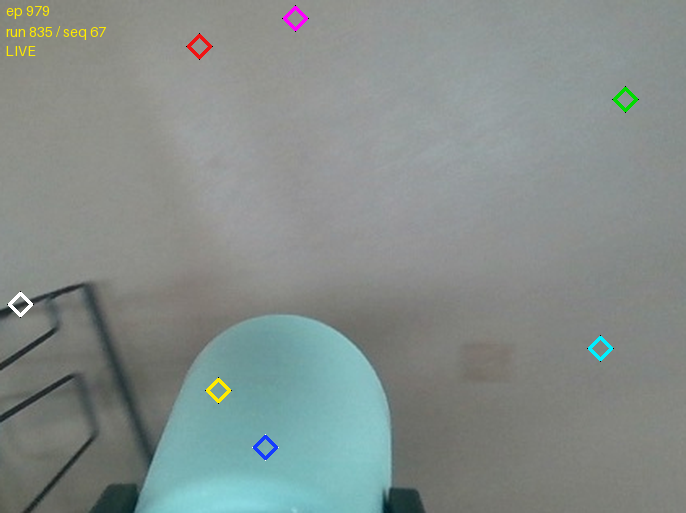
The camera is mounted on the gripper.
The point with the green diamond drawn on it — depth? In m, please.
~0.365 metres
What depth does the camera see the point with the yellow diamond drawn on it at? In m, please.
~0.157 metres
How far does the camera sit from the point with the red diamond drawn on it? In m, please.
~0.373 metres
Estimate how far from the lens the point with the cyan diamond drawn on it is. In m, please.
~0.375 metres
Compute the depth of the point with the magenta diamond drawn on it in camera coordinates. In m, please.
~0.370 metres
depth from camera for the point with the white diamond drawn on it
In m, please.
~0.385 metres
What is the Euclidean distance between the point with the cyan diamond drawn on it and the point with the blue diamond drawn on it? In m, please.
~0.298 metres
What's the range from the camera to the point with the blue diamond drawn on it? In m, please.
~0.129 metres
